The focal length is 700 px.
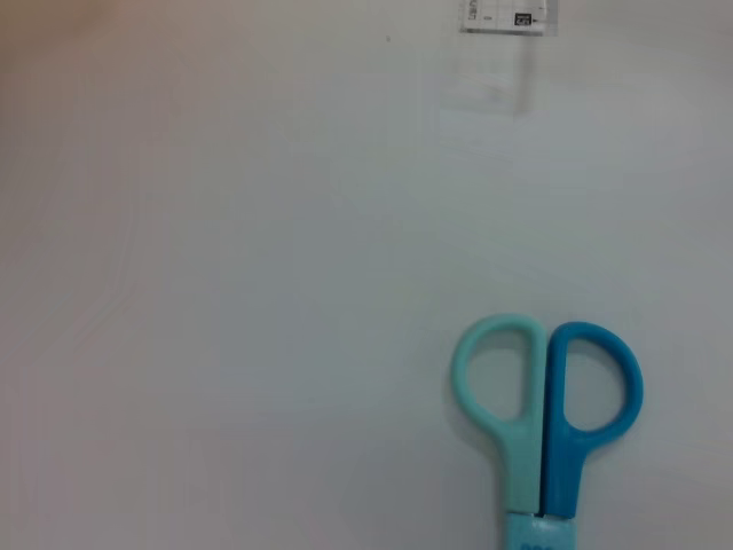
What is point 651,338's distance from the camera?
0.20 metres

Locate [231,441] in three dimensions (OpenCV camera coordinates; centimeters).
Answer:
(-3.6, 4.7, 20.0)

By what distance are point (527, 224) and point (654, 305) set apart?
0.143 feet

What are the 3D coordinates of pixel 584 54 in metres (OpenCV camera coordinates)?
(0.074, -0.074, 0.232)

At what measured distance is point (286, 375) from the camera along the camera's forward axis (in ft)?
0.67

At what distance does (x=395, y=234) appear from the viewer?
21.6 cm

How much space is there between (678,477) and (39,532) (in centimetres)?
17.6

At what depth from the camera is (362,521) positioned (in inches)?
7.58

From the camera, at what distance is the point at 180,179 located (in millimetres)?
225

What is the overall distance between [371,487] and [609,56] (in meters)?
0.16

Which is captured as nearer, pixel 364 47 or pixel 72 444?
pixel 72 444

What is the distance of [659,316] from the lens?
206 mm

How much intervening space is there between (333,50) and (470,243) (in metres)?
0.08

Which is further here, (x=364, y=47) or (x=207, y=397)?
(x=364, y=47)

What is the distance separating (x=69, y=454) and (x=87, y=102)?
0.11m

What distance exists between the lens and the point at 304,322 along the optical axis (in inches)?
8.24

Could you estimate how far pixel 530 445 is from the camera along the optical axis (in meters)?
0.19

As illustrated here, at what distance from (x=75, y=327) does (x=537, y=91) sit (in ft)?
0.54

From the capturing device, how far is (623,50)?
0.23m

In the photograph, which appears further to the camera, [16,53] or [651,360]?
[16,53]

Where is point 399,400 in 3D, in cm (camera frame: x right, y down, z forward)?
(1.2, 3.5, 20.2)
